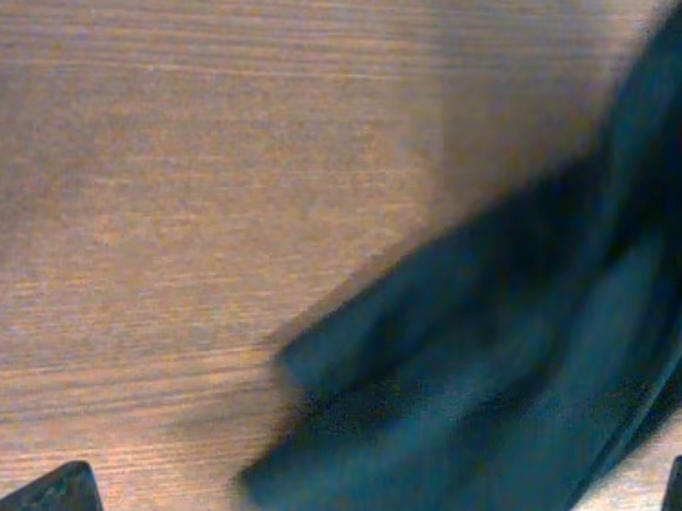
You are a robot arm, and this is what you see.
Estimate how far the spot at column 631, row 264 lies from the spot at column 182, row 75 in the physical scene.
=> Just about 24.2cm.
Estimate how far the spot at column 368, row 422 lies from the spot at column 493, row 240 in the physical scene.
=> Just about 11.1cm.
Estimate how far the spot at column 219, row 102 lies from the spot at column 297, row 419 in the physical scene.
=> Just about 16.0cm.
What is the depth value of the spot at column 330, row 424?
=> Roughly 26.0cm from the viewpoint.
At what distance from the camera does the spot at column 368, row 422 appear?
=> The spot at column 368, row 422 sits about 25.8cm away.
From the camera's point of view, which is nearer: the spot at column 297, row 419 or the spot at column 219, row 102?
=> The spot at column 297, row 419, it seems.
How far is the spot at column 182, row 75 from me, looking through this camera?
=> Roughly 30.6cm from the viewpoint.
